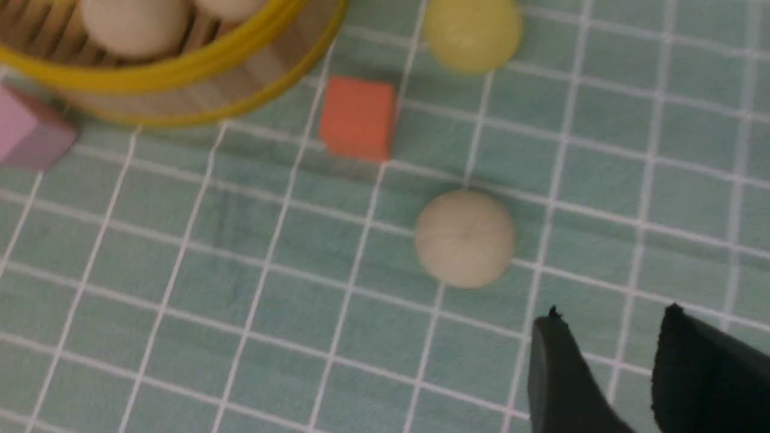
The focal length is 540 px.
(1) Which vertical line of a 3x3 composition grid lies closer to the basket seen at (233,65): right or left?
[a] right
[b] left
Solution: b
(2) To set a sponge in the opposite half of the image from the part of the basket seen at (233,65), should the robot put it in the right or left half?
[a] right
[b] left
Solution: a
